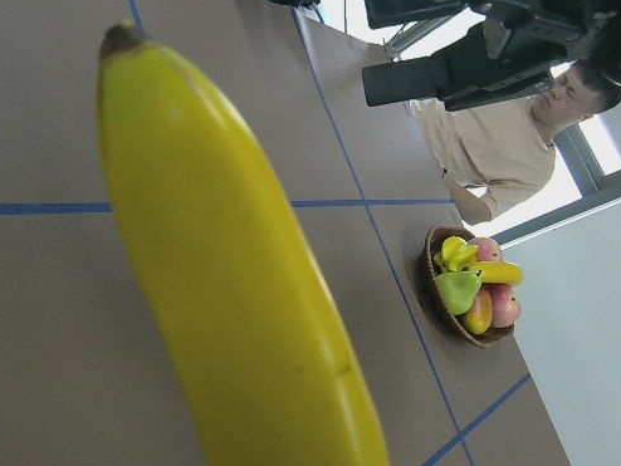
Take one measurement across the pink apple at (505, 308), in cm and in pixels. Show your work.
Physical span ~ 7.5 cm
Edge pixels: (504, 284), (507, 326)
Span in pixels = sqrt((507 - 504)**2 + (326 - 284)**2) = 42 px
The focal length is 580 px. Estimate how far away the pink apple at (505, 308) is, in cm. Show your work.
Distance from the camera = focal length * physical span / span in pixels = 580 * 7.5 / 42 = 103.6 cm
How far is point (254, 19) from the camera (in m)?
0.980
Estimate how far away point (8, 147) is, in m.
0.532
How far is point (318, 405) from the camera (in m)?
0.110
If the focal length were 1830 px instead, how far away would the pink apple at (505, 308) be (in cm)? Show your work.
Distance from the camera = focal length * physical span / span in pixels = 1830 * 7.5 / 42 = 326.8 cm
